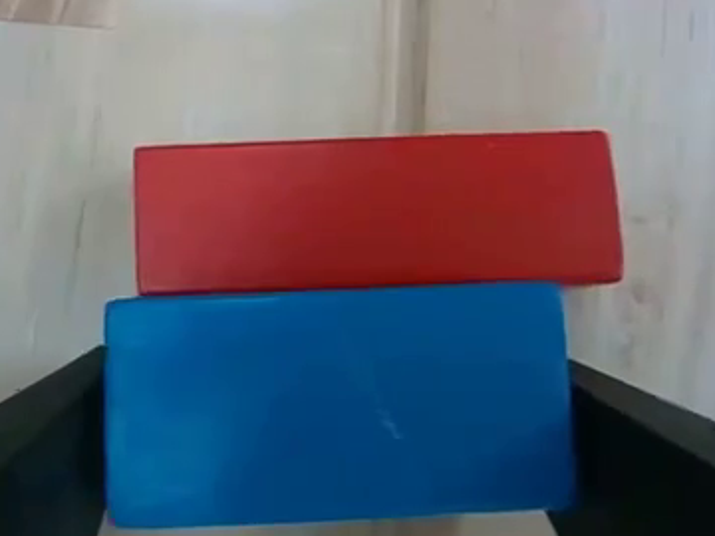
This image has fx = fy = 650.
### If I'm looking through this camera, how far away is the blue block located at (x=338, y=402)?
approx. 83mm

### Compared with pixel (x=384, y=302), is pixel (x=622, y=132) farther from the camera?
yes

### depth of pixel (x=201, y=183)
approx. 96mm

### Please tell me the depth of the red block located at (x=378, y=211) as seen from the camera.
approx. 99mm

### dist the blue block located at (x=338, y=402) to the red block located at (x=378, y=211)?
approx. 31mm

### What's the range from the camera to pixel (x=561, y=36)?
approx. 126mm

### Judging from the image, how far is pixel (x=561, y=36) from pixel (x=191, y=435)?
approx. 98mm

